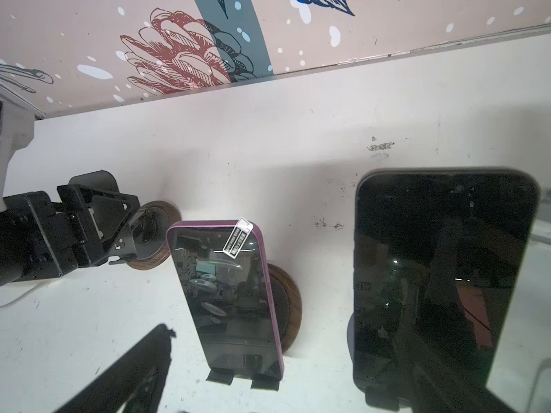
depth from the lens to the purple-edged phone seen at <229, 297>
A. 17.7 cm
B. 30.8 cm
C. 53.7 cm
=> A
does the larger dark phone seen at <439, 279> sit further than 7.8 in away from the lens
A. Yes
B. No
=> B
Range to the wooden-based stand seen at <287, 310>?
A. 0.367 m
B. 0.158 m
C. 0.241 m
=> C
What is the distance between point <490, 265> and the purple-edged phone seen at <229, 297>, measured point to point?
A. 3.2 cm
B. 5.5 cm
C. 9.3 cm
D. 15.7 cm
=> D
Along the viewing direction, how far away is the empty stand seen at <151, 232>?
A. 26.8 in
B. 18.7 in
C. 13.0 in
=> C
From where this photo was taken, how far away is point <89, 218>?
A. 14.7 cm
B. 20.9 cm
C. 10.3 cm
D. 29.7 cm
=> B
